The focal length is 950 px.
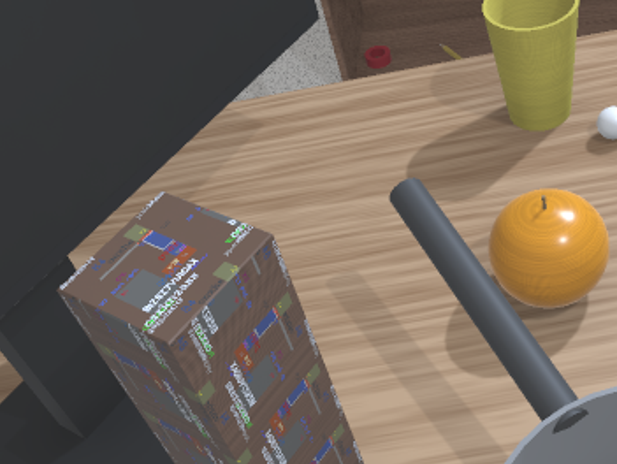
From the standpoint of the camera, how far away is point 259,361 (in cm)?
43.6

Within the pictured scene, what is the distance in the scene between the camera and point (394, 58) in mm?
1897

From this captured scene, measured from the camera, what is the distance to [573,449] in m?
0.47

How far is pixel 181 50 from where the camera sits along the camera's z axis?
0.58 m

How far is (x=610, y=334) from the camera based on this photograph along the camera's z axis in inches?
23.00

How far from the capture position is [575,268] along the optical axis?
56.4 cm

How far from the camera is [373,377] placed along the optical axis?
0.61 m
